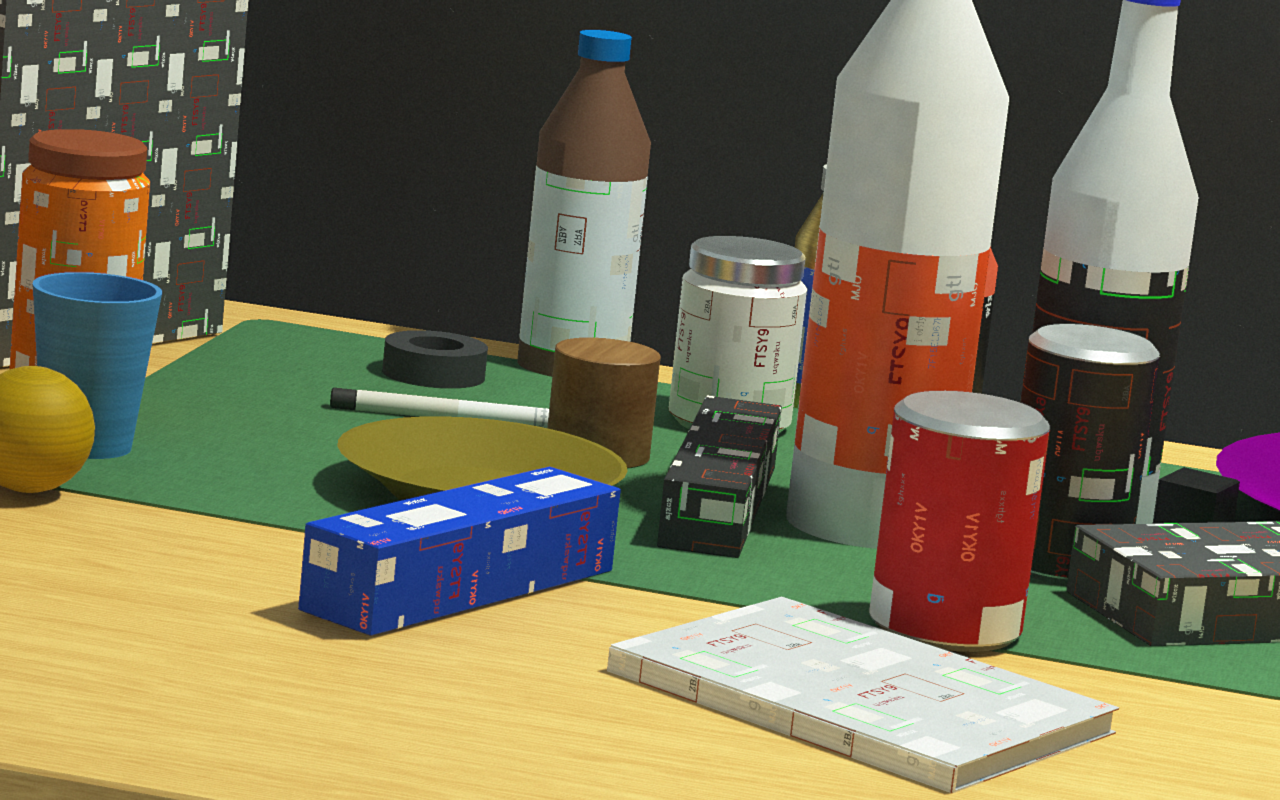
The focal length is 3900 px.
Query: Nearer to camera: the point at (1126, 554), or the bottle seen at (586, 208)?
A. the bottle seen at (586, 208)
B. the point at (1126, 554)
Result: B. the point at (1126, 554)
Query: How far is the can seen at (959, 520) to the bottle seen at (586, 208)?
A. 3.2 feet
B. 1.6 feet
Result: B. 1.6 feet
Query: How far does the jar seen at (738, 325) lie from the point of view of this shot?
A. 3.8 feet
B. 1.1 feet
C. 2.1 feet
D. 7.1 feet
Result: D. 7.1 feet
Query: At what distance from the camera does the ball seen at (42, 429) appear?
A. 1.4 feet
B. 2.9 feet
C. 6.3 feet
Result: C. 6.3 feet
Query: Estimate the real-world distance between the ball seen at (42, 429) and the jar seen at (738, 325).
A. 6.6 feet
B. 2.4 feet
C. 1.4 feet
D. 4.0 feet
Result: C. 1.4 feet
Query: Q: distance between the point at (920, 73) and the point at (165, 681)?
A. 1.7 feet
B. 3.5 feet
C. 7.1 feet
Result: A. 1.7 feet
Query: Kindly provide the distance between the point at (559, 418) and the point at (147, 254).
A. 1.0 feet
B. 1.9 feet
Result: A. 1.0 feet
